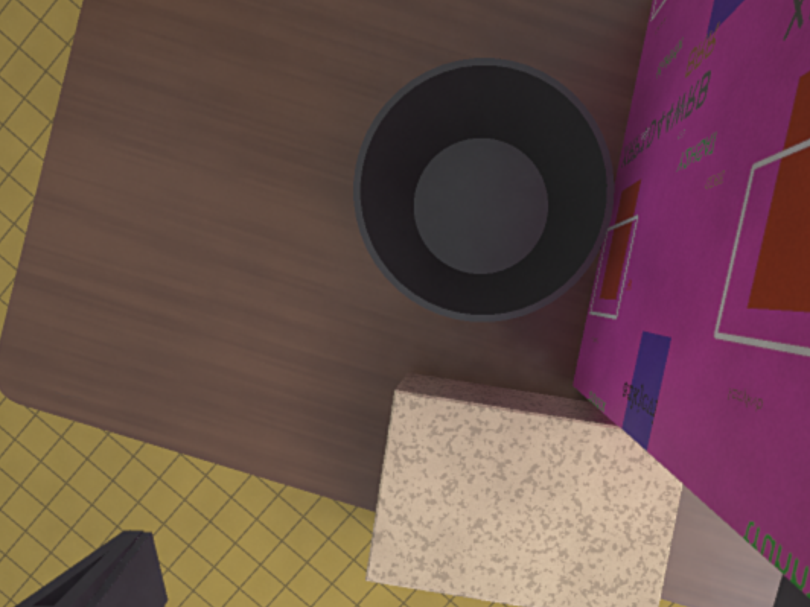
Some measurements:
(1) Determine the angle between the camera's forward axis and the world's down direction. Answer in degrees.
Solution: 6
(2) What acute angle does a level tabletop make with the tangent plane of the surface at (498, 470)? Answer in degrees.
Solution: 0
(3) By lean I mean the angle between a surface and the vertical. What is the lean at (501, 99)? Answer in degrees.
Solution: 25
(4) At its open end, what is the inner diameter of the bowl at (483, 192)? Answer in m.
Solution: 0.08
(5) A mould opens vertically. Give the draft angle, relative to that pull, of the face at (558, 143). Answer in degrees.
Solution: 25
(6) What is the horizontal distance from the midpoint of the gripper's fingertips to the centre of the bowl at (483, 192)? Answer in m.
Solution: 0.08
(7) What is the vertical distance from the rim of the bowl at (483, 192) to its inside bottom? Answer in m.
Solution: 0.03
